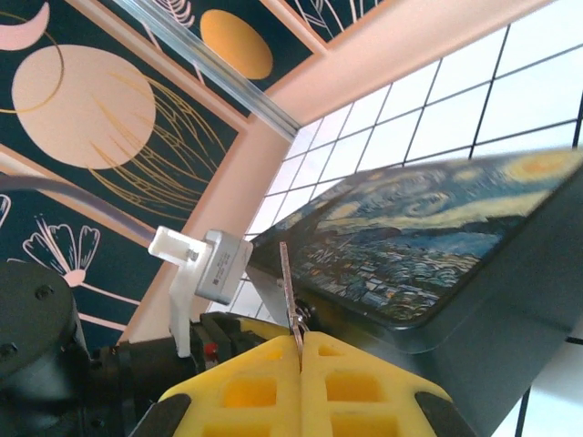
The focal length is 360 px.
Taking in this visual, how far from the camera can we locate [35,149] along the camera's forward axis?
66.9 centimetres

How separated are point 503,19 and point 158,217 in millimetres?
699

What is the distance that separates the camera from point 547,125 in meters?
0.341

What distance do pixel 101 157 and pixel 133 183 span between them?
0.255 feet

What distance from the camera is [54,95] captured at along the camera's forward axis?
0.690 metres

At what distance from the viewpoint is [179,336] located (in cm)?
21.2

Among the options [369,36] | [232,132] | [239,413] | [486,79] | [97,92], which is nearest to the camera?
[239,413]

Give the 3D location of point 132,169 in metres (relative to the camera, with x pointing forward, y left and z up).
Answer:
(0.756, 0.335, 0.111)

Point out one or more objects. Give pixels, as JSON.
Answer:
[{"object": "key", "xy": [288, 291]}]

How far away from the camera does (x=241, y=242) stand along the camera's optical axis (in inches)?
8.78

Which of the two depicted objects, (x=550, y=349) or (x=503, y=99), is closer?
(x=550, y=349)

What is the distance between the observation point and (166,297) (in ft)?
2.528

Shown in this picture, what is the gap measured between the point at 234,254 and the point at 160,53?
29.58 inches

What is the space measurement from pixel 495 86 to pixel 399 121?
147 millimetres

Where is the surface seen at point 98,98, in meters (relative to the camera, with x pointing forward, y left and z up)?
(0.731, 0.394, 0.253)

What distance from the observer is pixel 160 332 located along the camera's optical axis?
2.496ft

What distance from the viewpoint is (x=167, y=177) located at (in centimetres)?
79.2

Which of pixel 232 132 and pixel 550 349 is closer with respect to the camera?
pixel 550 349
